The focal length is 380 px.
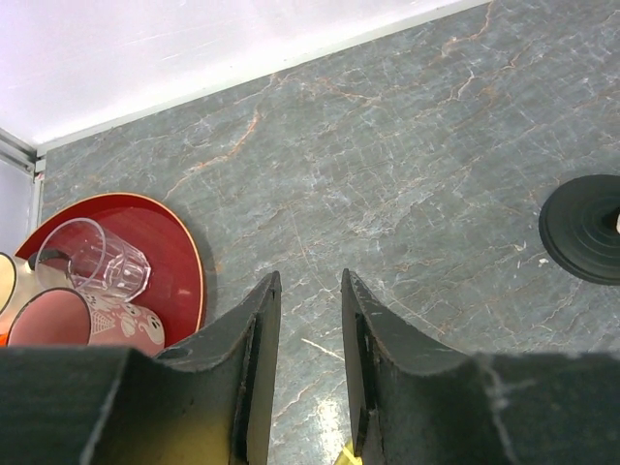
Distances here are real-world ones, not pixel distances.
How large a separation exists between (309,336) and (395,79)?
1.105 ft

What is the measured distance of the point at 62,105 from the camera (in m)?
0.554

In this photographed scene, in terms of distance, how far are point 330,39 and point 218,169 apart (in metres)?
0.243

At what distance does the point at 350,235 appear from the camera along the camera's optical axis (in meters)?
0.428

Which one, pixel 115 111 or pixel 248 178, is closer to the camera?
pixel 248 178

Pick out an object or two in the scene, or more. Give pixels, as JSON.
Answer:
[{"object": "clear ribbed glass", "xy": [97, 260]}]

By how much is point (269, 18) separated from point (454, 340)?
1.486 ft

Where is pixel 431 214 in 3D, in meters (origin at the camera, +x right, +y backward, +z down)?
(0.127, -0.416, -0.021)

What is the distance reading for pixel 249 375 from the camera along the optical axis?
0.284 feet

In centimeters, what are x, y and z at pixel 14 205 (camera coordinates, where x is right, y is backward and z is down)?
(-46.7, -58.2, -4.3)

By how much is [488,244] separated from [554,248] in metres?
0.059

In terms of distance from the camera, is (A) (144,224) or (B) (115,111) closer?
(A) (144,224)

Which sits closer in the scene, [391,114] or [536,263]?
[536,263]

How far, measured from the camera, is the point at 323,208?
446 mm

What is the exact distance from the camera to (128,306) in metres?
0.390

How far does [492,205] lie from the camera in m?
0.404

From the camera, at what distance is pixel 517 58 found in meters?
0.459

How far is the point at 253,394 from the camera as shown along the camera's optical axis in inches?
3.50
